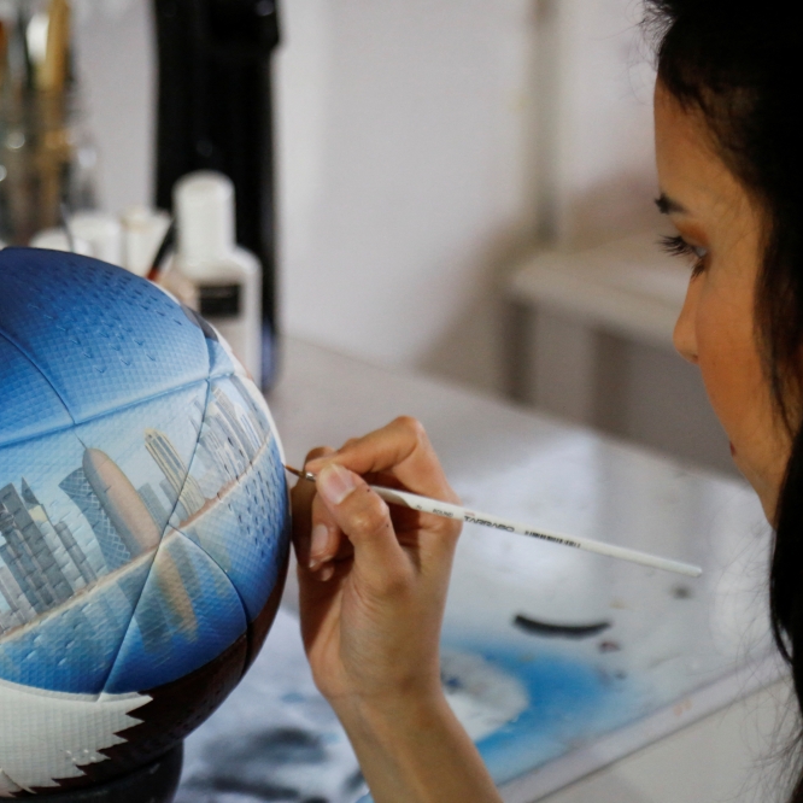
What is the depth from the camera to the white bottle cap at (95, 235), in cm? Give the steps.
Edge pixels: (70, 232), (122, 232)
Real size across the line of sight ≈ 4.2 cm
Size in the image = 122 - 70 = 52 px
Focal length ≈ 1310 px
Depth = focal length * real size / size in the image = 1310 * 4.2 / 52 = 105.8 cm
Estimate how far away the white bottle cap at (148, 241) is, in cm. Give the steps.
Edge pixels: (143, 206), (143, 276)
Real size across the line of sight ≈ 5.9 cm
Size in the image = 276 - 206 = 70 px
Depth = focal length * real size / size in the image = 1310 * 5.9 / 70 = 110.4 cm
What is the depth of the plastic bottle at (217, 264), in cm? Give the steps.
Edge pixels: (187, 175), (258, 383)
Real size across the line of sight ≈ 19.2 cm
Size in the image = sqrt((258 - 187)^2 + (383 - 175)^2) = 220 px
Depth = focal length * real size / size in the image = 1310 * 19.2 / 220 = 114.3 cm
